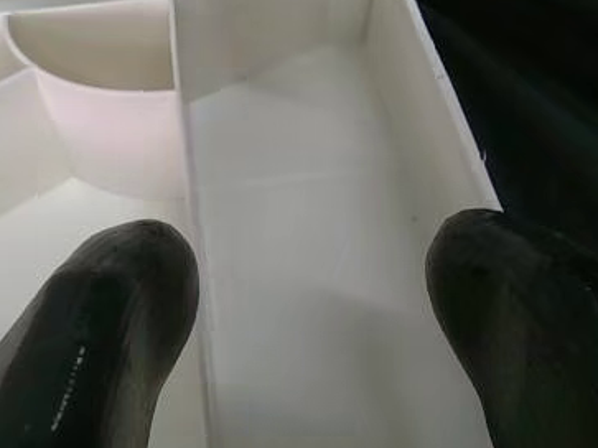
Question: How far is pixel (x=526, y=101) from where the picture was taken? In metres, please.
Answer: 0.206

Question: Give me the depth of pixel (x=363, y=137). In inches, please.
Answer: 6.8

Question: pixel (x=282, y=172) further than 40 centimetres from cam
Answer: Nope.

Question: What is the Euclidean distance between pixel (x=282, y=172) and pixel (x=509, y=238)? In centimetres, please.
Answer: 8.7

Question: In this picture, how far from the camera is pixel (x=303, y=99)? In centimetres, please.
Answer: 18.1

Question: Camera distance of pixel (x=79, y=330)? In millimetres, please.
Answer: 65

